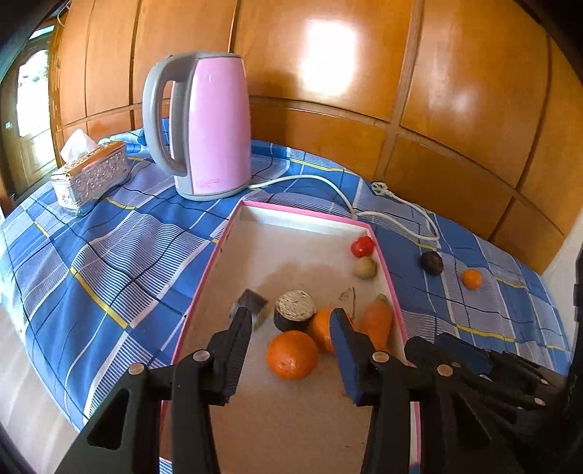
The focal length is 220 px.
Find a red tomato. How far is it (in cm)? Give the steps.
Location: (363, 245)
Edges: (353, 255), (372, 240)
Size in the image = sqrt((372 - 353)^2 + (255 - 240)^2) = 24 px
Real size ≈ 3.1 cm
Distance = focal length * real size / size in the image = 220 * 3.1 / 24 = 28.4 cm
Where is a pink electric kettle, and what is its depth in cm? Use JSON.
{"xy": [209, 158], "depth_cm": 29.5}
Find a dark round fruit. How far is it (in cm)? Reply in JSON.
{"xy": [430, 260], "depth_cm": 28.8}
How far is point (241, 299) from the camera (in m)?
0.19
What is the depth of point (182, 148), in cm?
27.1
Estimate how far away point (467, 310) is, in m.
0.25
